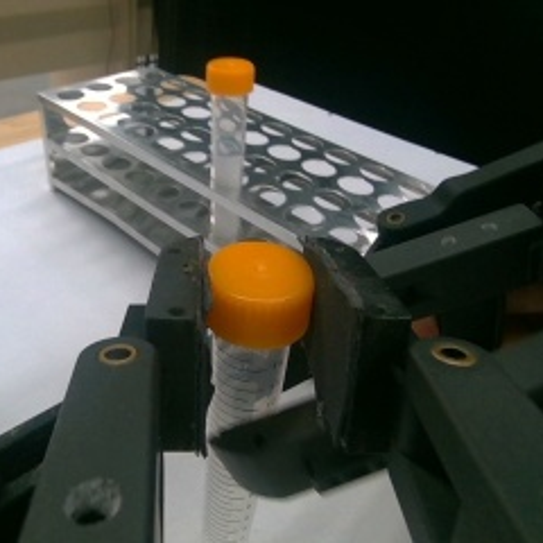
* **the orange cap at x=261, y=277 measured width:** 19 millimeters
